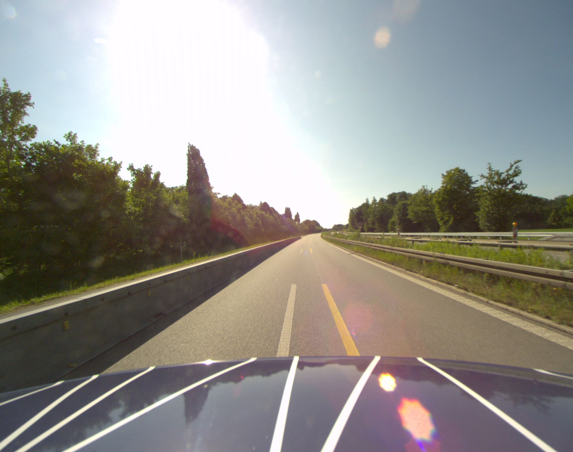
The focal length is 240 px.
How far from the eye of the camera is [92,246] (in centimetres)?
1503

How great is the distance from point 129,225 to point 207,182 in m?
25.3

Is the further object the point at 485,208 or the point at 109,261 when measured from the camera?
the point at 485,208

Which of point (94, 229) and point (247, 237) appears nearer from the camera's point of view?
point (94, 229)

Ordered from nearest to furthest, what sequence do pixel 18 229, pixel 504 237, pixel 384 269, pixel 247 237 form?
pixel 384 269 < pixel 18 229 < pixel 504 237 < pixel 247 237

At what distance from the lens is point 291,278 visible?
8.85 meters

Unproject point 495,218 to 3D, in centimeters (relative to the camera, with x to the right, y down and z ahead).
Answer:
(2164, -71, 2392)

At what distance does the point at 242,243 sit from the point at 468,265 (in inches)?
1565

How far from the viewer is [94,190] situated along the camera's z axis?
14.1 meters

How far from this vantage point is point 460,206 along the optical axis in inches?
1161

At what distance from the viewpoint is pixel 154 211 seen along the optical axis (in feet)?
71.1

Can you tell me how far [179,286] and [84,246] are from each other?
12074 mm

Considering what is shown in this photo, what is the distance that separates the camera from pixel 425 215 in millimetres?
44283

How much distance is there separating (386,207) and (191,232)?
2288 inches

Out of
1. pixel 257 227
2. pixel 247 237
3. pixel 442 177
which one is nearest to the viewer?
pixel 442 177

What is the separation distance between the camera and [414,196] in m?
42.9

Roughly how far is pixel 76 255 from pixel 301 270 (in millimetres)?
12134

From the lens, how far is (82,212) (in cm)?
1388

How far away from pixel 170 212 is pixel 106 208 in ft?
36.8

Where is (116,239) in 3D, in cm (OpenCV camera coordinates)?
(-1045, 89, 1532)

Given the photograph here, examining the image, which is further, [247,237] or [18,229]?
[247,237]

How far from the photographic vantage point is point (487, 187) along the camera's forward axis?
24.1m

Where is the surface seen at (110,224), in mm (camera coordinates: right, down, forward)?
(-10277, -76, 14634)
